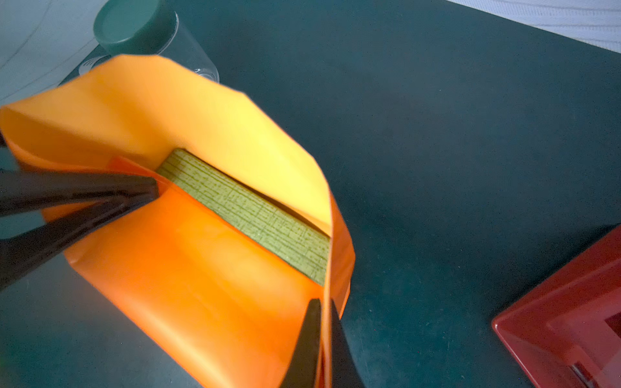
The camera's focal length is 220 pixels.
Compute the displacement from the fingertips to the green lid in the end-effector frame.
A: 7.6 inches left, 5.1 inches down and 8.4 inches forward
B: 7.6 inches right, 5.1 inches up and 8.4 inches forward
C: 7.6 inches right, 5.1 inches down and 8.4 inches forward
D: 7.6 inches left, 5.1 inches up and 8.4 inches forward
D: 7.6 inches left, 5.1 inches up and 8.4 inches forward
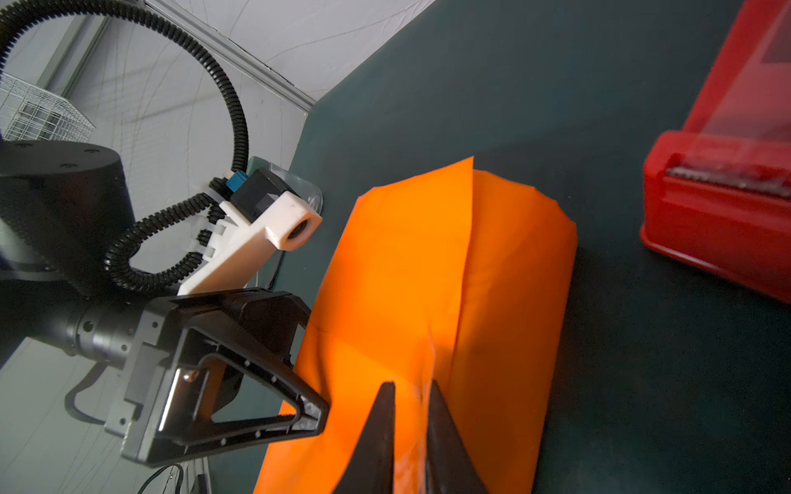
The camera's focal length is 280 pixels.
Compute the displacement from the fingertips to the red tape dispenser in the end-effector frame.
A: 3.4 inches right, 2.8 inches up and 0.5 inches forward
B: 3.4 inches right, 2.8 inches down and 0.5 inches forward
C: 3.4 inches left, 2.8 inches up and 0.5 inches forward
D: 3.4 inches left, 2.8 inches down and 0.5 inches forward
A: 3.4 inches right, 2.8 inches up and 0.5 inches forward
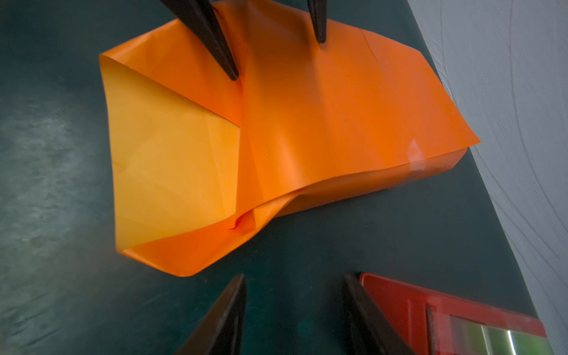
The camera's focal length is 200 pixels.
Compute the displacement from the fingertips to the wrapping paper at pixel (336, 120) in the end-effector frame.
A: 1.1 inches left, 2.4 inches up and 2.3 inches forward
B: 1.1 inches right, 2.4 inches down and 2.3 inches forward
C: 1.1 inches left, 2.4 inches down and 2.3 inches forward
D: 1.1 inches right, 2.4 inches up and 2.3 inches forward
D: 1.1 inches right, 2.4 inches up and 2.3 inches forward
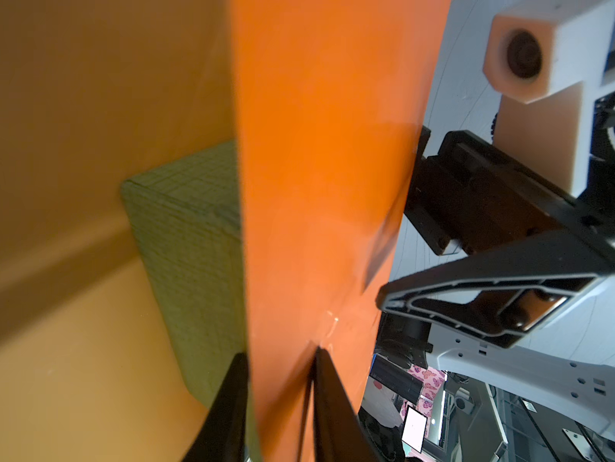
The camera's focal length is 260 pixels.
Compute the displacement from the fingertips to the orange sheet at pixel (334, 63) in the end-effector frame.
A: 0.4 inches right, 3.6 inches down and 0.3 inches back
B: 0.4 inches right, 3.6 inches up and 0.3 inches back
B: 0.4 inches right, 3.6 inches up and 0.3 inches back
